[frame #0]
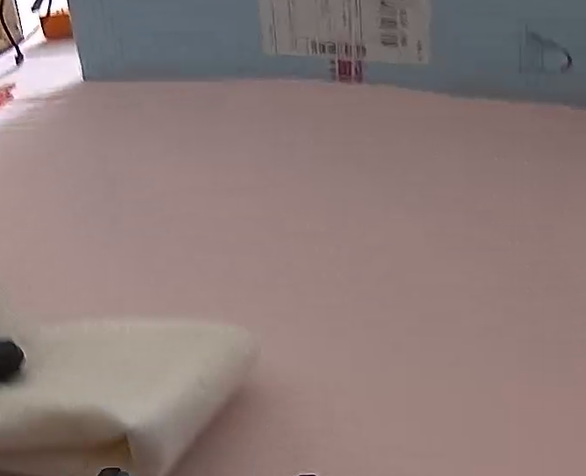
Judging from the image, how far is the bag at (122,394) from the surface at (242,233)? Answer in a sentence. My estimate is 13.8 centimeters.
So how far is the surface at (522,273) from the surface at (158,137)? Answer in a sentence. It's about 25.2 centimeters.
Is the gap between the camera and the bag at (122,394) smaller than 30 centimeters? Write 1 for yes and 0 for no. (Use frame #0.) 1
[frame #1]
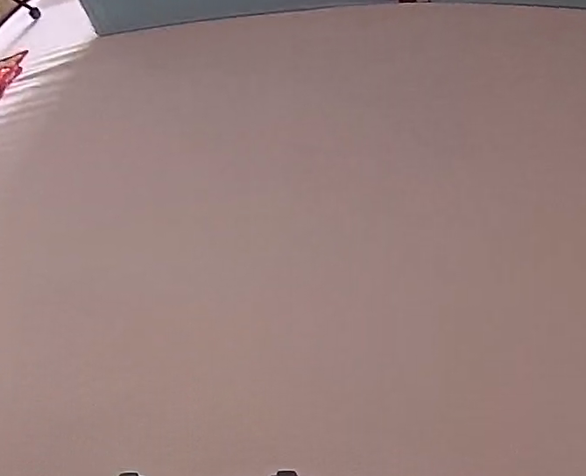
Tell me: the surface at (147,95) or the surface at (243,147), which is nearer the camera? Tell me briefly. Going with the surface at (243,147).
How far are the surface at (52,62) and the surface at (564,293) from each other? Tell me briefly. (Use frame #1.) Looks like 40.6 centimeters.
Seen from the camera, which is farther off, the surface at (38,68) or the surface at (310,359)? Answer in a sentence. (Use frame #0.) The surface at (38,68) is the more distant one.
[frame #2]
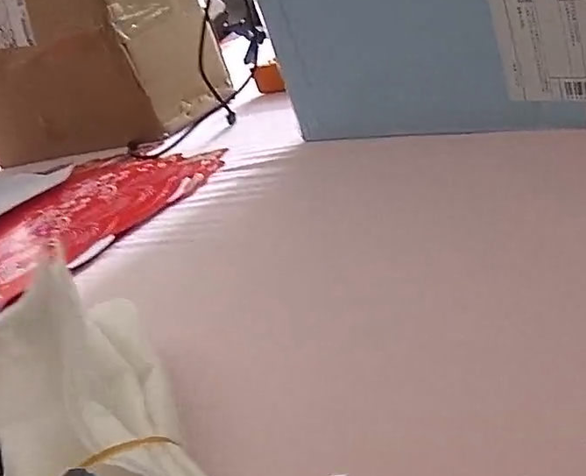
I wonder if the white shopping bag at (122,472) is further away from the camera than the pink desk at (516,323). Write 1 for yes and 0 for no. 0
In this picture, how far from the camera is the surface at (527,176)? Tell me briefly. Approximately 34.1 centimeters.
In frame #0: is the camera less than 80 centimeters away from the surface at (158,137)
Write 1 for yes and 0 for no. 1
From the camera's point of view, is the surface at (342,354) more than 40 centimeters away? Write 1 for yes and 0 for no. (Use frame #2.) 0
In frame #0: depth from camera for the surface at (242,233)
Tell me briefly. Maybe 30.7 centimeters.
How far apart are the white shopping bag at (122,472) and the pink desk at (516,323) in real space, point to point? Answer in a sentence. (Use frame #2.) That's roughly 15.6 centimeters.
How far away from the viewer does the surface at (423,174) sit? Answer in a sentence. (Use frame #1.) The camera is 24.1 centimeters from the surface at (423,174).
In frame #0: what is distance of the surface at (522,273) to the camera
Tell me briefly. Roughly 26.7 centimeters.
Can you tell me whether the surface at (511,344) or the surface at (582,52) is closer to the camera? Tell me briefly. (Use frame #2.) the surface at (511,344)
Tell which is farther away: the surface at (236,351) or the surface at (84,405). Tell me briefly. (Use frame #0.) The surface at (236,351), I'd say.
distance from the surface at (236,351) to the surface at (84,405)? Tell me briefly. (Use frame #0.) approx 5.1 centimeters
